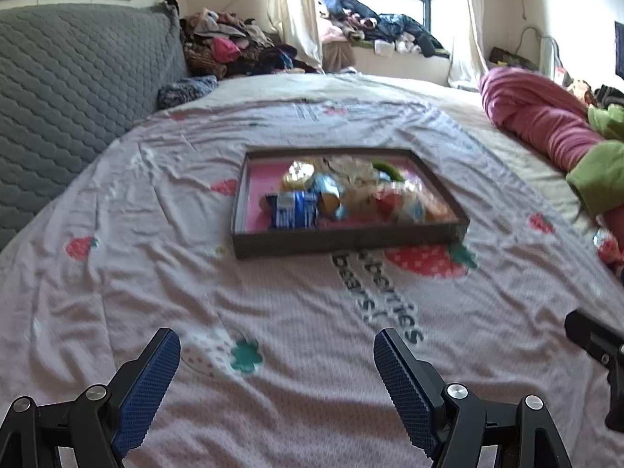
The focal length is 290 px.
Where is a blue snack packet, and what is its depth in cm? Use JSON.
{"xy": [293, 210], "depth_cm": 33.1}
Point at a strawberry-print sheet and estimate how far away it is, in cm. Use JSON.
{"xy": [277, 436], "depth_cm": 17.8}
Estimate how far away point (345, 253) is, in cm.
31.9
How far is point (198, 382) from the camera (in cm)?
21.3
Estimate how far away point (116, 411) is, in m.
0.06
